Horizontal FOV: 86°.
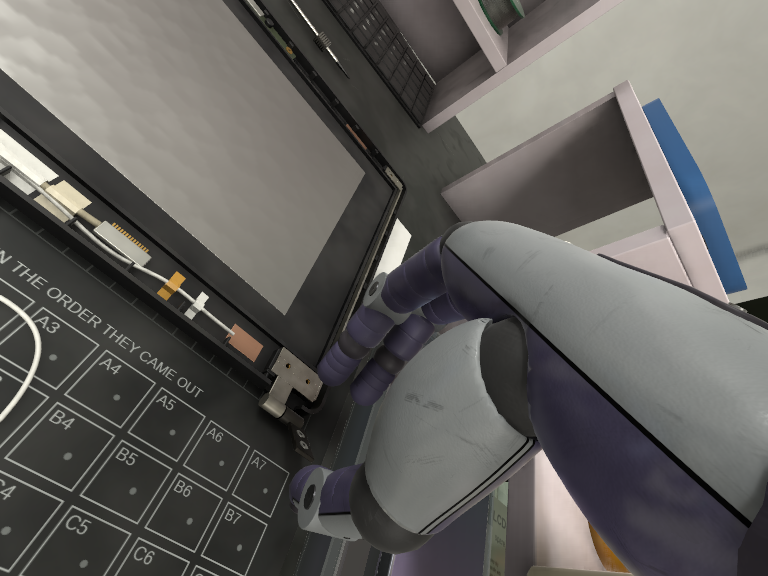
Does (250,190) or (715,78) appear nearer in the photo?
(250,190)

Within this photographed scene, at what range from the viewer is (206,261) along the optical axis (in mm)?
197

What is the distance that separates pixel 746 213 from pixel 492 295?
6.105 feet

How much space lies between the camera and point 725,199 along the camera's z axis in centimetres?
143.2

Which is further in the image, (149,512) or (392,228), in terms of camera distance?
(392,228)

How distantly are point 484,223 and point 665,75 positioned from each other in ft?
4.952

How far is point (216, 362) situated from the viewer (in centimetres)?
18.7

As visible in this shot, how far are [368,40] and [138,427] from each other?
405mm

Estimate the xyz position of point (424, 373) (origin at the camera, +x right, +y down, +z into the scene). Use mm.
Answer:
(9, 18, 88)

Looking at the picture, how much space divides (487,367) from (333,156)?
0.851ft

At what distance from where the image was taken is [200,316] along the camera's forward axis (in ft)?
0.607

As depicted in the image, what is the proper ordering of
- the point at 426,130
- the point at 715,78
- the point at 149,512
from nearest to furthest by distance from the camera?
1. the point at 149,512
2. the point at 426,130
3. the point at 715,78

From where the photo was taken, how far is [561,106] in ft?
4.471

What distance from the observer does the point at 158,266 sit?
7.02 inches

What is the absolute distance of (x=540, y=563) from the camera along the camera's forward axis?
14.4 centimetres

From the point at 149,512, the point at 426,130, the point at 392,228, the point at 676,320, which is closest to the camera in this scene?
the point at 676,320

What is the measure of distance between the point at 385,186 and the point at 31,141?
23.9 centimetres

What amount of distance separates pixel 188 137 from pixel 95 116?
4.2 centimetres

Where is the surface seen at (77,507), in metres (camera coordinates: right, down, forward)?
(-0.101, 0.072, 0.135)

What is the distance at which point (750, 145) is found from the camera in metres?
1.302

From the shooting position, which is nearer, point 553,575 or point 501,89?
point 553,575

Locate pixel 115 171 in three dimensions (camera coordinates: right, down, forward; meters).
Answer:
(-0.116, -0.050, 0.178)

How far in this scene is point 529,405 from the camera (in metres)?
0.074
